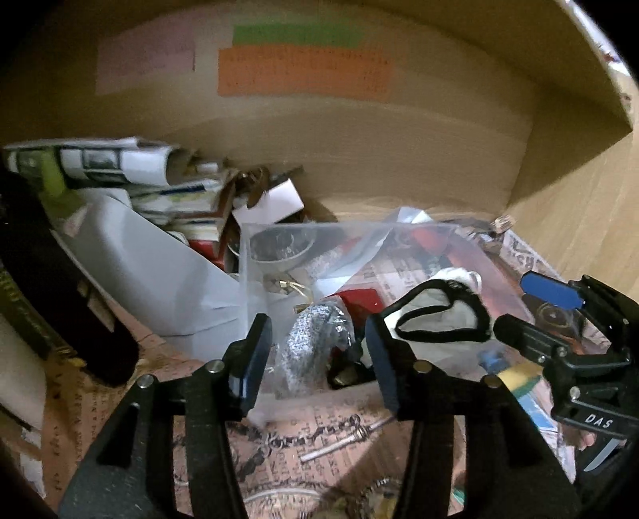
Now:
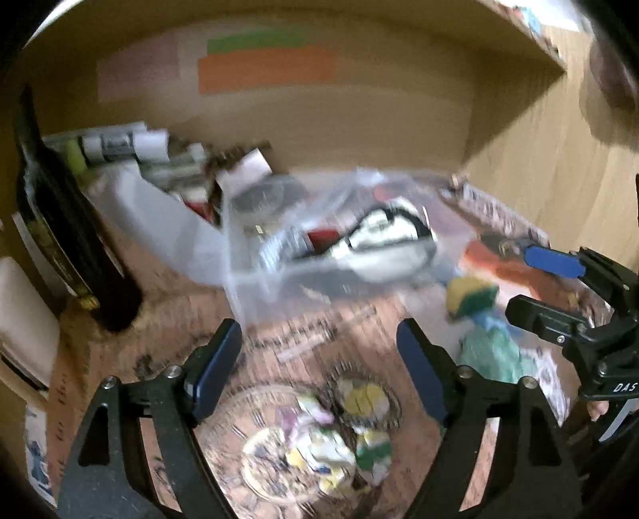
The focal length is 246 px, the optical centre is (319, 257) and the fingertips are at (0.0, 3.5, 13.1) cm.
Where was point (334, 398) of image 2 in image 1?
[363, 512]
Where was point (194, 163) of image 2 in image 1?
[203, 192]
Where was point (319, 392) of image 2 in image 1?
[347, 502]
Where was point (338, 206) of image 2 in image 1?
[376, 252]
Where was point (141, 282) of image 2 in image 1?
[136, 336]
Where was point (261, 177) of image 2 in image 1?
[290, 212]
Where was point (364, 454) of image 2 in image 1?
out of view
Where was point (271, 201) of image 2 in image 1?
[300, 247]
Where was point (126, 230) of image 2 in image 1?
[111, 279]
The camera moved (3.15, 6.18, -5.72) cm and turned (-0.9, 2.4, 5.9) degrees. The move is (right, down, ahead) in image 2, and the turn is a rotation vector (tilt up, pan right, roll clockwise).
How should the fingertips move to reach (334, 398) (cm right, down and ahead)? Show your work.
In image 1: (363, 512)
Lens distortion: too large to triangulate
Depth ~ 14.9 cm
Right of the camera ~ 1.0 cm
Down from the camera ~ 9.7 cm
From the fingertips = (right, down, depth) - fingertips = (1.0, 9.7, 14.9) - (0.0, 3.5, 13.1) = (1.0, 6.2, 1.8) cm
Between the fingers? no
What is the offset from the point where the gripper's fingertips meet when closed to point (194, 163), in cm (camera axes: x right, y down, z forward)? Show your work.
In image 1: (203, 192)
Lens distortion: too large to triangulate
Depth ~ 24.3 cm
Right of the camera ~ -14.5 cm
Down from the camera ~ -10.9 cm
From the fingertips = (right, down, depth) - fingertips = (-14.5, -10.9, 24.3) - (0.0, 3.5, 13.1) = (-14.5, -14.4, 11.2) cm
Between the fingers? no
